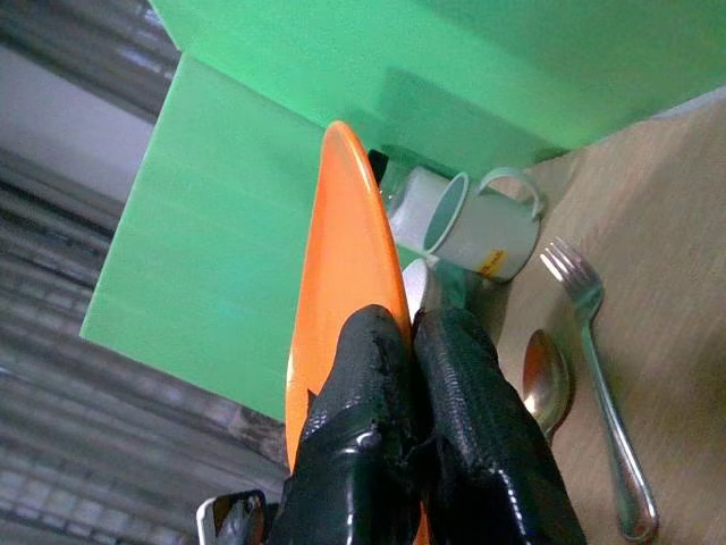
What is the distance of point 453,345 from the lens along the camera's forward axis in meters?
0.074

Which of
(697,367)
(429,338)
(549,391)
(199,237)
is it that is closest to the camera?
(429,338)

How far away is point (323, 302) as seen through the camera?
24.3 centimetres

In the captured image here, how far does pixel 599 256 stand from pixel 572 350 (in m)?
0.063

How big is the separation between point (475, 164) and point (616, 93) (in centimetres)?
22.2

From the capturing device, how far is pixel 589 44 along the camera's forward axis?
252mm

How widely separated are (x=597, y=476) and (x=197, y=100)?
25.37 inches

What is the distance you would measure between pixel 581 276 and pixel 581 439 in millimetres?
108

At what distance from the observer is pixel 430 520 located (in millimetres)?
65

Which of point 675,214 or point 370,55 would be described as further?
point 370,55

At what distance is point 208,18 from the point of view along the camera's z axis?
463 millimetres

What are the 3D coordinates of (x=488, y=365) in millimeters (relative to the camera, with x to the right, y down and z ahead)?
(19, 15, 71)

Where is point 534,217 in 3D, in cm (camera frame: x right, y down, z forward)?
(14.6, -4.3, 39.2)

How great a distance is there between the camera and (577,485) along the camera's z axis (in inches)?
8.80

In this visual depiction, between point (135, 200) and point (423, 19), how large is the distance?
546 millimetres

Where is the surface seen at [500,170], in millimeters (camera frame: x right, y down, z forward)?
(127, -91, 427)

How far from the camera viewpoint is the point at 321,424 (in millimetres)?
65

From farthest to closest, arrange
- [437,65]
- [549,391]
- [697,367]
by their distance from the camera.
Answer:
[437,65]
[549,391]
[697,367]

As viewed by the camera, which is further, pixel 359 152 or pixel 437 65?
pixel 437 65

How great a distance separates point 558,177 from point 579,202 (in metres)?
0.054

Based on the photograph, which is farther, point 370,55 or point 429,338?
point 370,55

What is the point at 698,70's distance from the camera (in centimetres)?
23.5

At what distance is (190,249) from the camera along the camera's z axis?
0.696 meters
